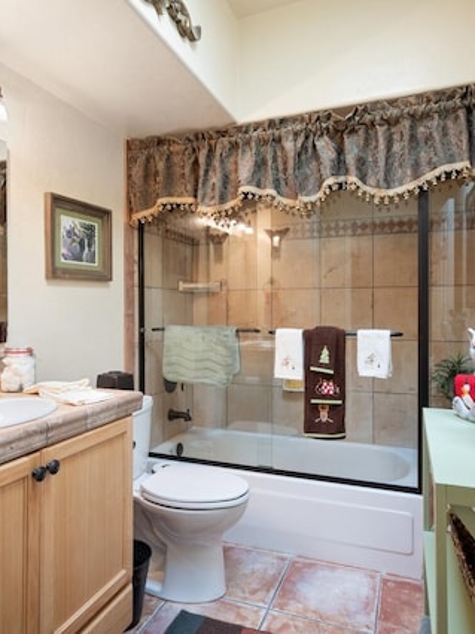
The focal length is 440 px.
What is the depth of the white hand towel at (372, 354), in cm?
214.6
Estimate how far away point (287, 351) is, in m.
2.31
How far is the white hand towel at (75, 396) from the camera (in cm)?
155.5
